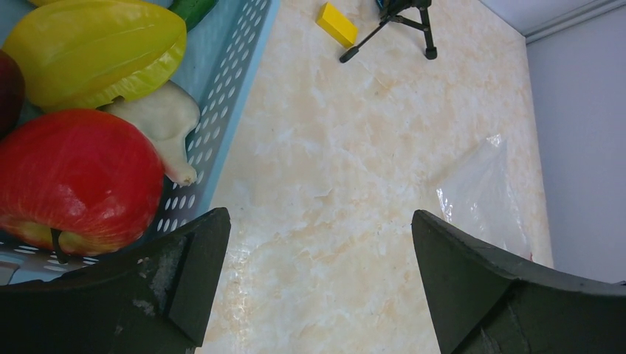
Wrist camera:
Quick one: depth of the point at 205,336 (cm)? 24.5 centimetres
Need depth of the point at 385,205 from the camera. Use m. 0.388 metres
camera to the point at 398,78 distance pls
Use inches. 17.1 inches
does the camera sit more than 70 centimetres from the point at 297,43 no
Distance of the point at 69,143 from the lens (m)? 0.148 metres
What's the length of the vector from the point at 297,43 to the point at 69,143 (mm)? 243 millimetres
